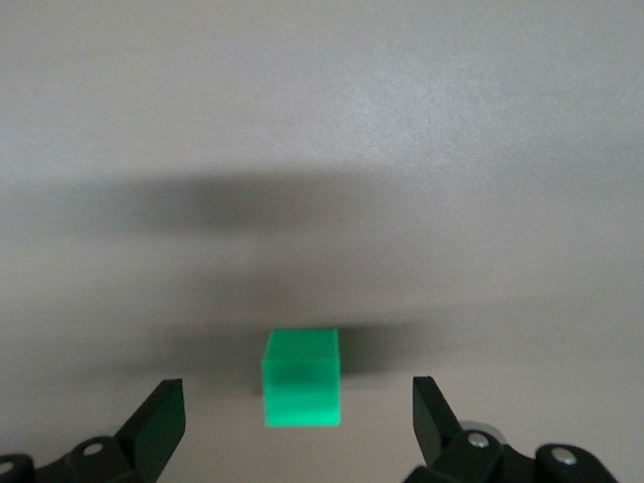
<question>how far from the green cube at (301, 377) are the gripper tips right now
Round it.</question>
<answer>1 centimetre</answer>
